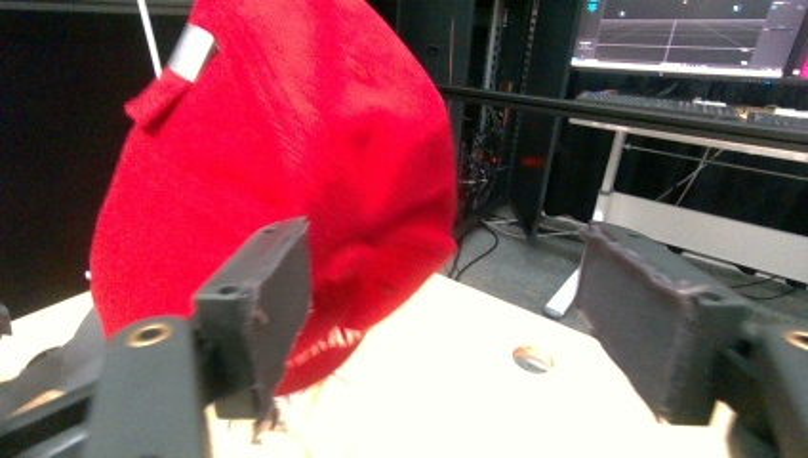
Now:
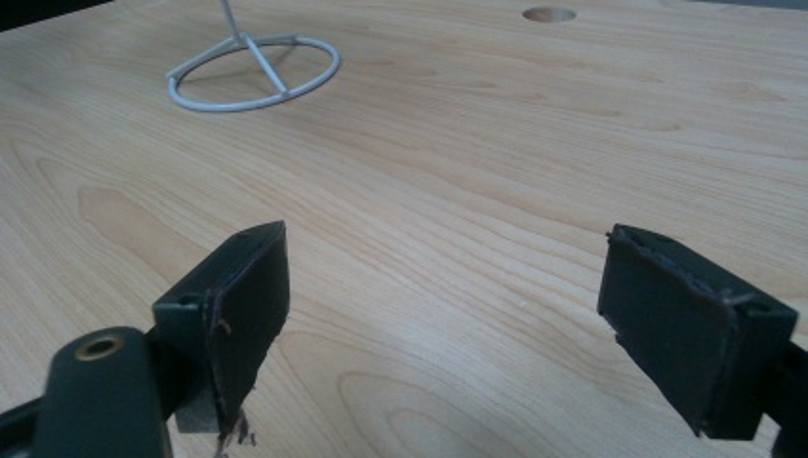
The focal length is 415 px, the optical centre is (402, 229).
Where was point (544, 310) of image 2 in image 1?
out of view
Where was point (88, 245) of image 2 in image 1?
out of view
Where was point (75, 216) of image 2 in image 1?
out of view
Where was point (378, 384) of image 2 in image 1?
out of view
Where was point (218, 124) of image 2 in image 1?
out of view
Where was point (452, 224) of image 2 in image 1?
out of view
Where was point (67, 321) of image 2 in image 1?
out of view
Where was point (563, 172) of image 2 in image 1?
out of view
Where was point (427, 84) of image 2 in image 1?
out of view
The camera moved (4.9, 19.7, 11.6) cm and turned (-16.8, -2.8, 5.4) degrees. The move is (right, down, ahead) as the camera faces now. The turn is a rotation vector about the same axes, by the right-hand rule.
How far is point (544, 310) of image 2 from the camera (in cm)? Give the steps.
Match in image 1: out of view, so can't triangulate
Depth ≈ 15.7 cm
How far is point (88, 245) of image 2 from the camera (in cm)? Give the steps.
Match in image 1: out of view, so can't triangulate
Depth ≈ 20.2 cm
